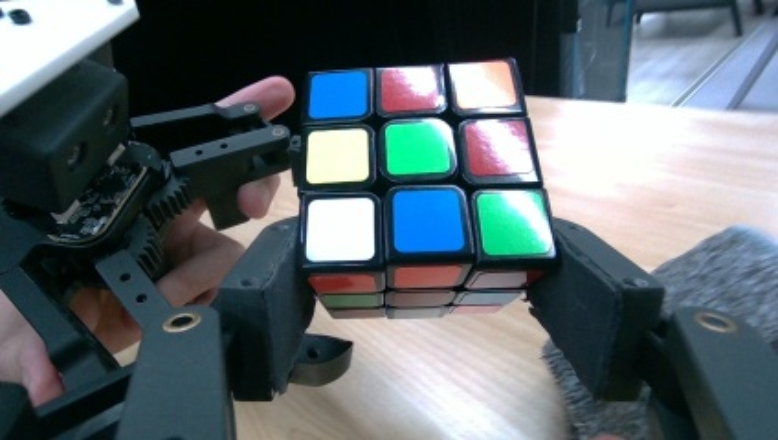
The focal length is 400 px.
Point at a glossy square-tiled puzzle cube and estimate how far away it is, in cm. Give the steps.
Location: (428, 237)
Edge pixels: (301, 199), (542, 182)
Size in the image = √((542 − 301)² + (199 − 182)²) = 242 px
Real size ≈ 5.2 cm
Distance = focal length × real size / size in the image = 400 × 5.2 / 242 = 8.6 cm
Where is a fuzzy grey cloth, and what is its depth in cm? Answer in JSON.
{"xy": [720, 277], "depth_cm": 14.5}
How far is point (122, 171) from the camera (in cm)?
14.7
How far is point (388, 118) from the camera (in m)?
0.09
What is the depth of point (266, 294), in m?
0.07
